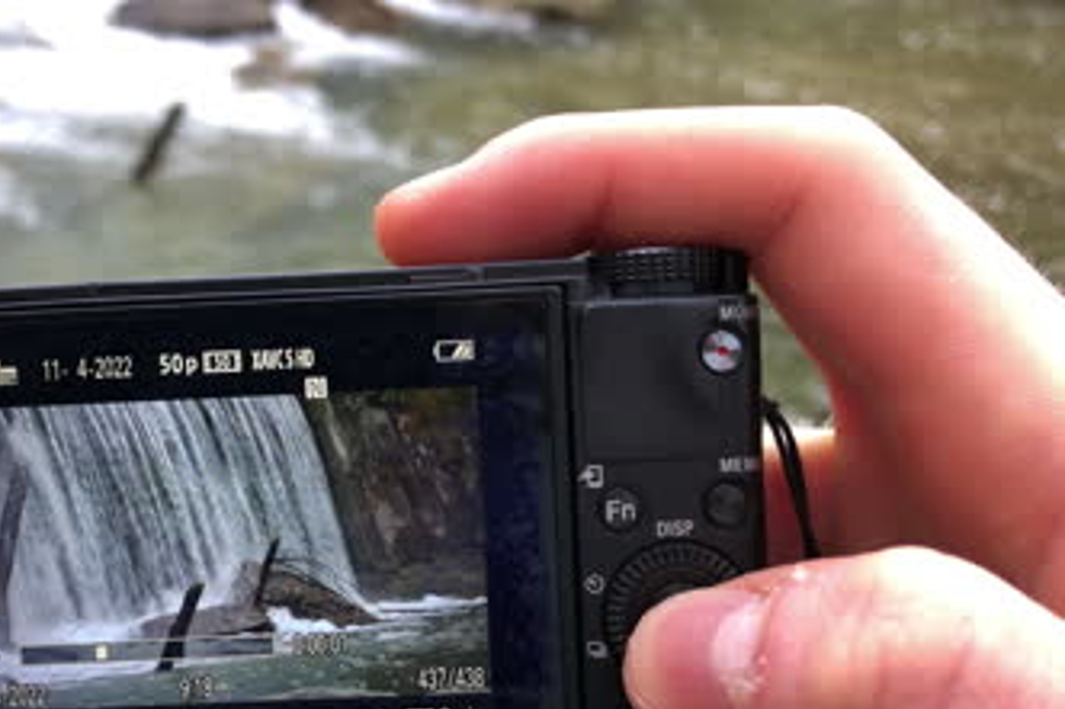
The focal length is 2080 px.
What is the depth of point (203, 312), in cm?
24.2
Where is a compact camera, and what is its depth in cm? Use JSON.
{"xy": [315, 524], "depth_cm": 24.2}
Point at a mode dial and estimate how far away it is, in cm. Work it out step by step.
Pixel: (672, 271)
Edges: (591, 271), (745, 271)
Apparent span = 745 − 591 = 154 px
True span ≈ 1.8 cm
Distance = focal length × true span / apparent span = 2080 × 1.8 / 154 = 24.3 cm
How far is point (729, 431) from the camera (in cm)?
23.9
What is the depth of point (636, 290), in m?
0.241
